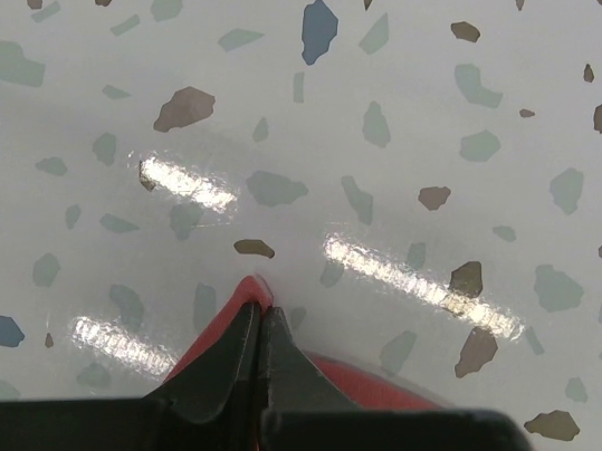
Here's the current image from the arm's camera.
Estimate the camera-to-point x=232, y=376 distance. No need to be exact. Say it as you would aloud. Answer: Nine centimetres
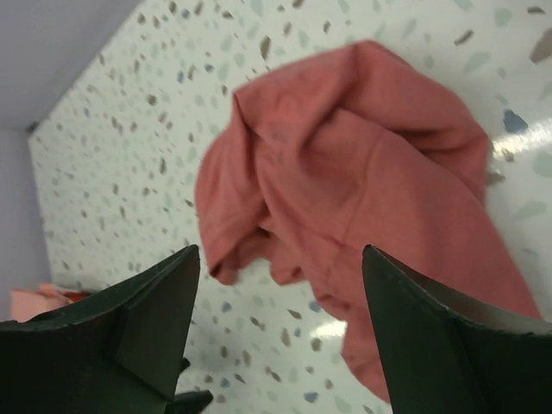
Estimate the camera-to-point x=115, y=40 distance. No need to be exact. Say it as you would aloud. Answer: Fifty-six centimetres
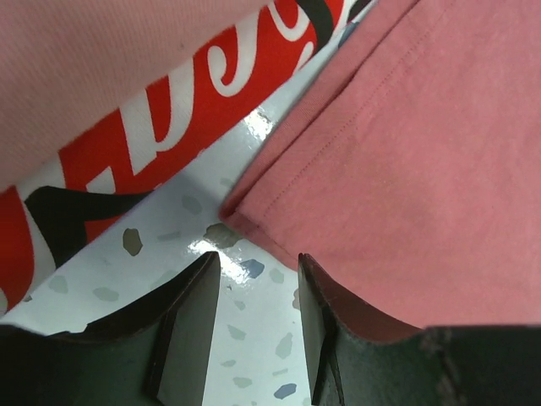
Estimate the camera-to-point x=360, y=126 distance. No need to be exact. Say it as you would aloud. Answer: Seventeen centimetres
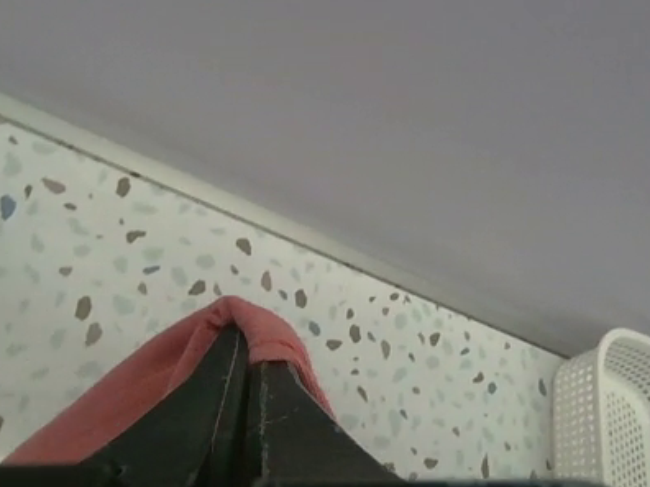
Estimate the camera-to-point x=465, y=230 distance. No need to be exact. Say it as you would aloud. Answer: Sixty-six centimetres
